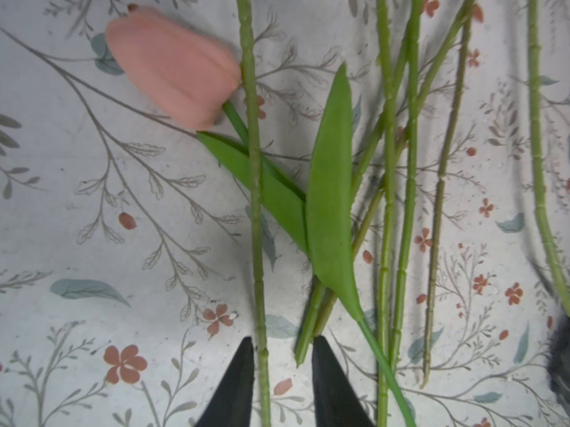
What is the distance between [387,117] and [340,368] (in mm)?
119

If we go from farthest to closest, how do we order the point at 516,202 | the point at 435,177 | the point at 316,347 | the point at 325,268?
the point at 516,202 → the point at 435,177 → the point at 325,268 → the point at 316,347

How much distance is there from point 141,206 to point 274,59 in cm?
9.4

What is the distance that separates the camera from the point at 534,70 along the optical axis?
16.5cm

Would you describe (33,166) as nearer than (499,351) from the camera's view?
Yes

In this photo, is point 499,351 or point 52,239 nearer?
point 52,239

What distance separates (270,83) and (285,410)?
16.8 centimetres

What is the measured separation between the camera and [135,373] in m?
0.114

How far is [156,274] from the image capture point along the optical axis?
114mm

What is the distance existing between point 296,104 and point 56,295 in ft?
0.459

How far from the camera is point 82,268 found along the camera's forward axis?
0.349 feet

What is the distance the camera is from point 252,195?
11.6cm

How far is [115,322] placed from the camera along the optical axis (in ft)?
0.364

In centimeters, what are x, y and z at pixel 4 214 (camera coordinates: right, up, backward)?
(-11.6, 0.0, -9.8)

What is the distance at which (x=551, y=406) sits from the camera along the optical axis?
19.8 centimetres

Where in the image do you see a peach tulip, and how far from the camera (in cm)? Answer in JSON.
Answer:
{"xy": [174, 70], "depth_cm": 8.7}

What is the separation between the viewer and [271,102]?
0.124 meters

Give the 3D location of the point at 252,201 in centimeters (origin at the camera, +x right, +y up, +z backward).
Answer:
(-1.6, 0.6, -11.8)
